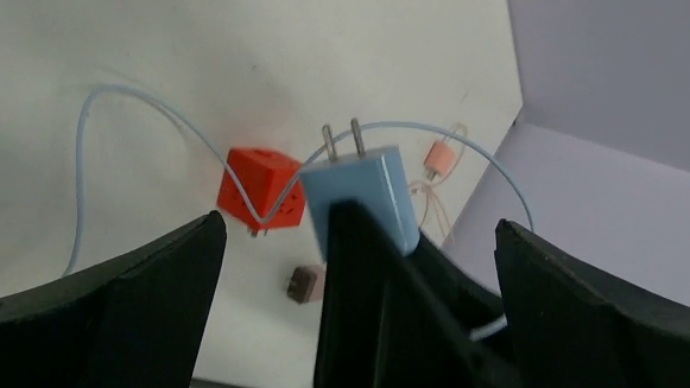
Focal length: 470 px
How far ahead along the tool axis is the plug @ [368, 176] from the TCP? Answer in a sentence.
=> For the fingertips to be even with the plug @ [368, 176], the arm must advance 3.1 cm.
